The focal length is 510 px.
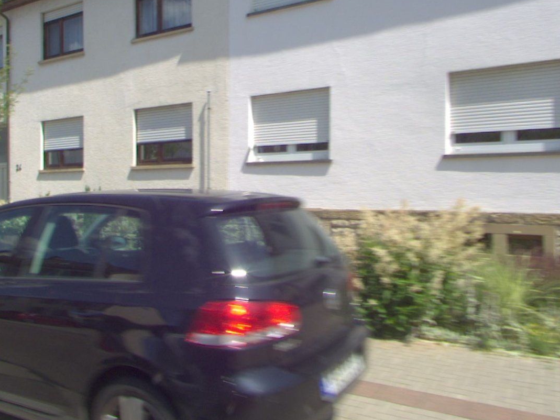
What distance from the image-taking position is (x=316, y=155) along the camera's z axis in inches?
392

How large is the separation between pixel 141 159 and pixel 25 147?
4.42 metres

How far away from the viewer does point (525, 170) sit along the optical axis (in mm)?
8134

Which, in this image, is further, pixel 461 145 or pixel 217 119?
pixel 217 119

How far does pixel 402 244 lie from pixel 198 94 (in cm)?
725

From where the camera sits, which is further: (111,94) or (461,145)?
(111,94)

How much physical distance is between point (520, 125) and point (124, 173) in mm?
8459

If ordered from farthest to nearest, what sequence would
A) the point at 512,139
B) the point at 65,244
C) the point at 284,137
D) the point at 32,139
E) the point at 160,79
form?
the point at 32,139 → the point at 160,79 → the point at 284,137 → the point at 512,139 → the point at 65,244

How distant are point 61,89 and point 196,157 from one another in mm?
4984

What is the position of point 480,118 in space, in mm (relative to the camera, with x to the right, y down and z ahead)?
(3187, -1413, 8528)

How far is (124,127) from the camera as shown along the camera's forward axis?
1217 cm

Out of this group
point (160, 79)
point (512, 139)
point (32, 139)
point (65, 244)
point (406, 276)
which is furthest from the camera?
point (32, 139)

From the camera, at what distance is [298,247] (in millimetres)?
3477

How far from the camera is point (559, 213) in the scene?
7.97 metres

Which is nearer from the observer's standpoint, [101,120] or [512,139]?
[512,139]

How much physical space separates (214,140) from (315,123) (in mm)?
2308

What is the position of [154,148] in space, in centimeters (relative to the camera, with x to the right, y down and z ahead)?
(-312, -146, 1247)

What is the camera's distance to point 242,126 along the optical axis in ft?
34.7

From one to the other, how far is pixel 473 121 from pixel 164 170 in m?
6.52

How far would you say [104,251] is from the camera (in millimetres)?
2550

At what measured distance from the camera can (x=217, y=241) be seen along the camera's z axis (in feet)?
7.77

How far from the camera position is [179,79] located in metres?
11.3

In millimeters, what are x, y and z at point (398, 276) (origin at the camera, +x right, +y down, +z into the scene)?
(1176, 644, 5325)
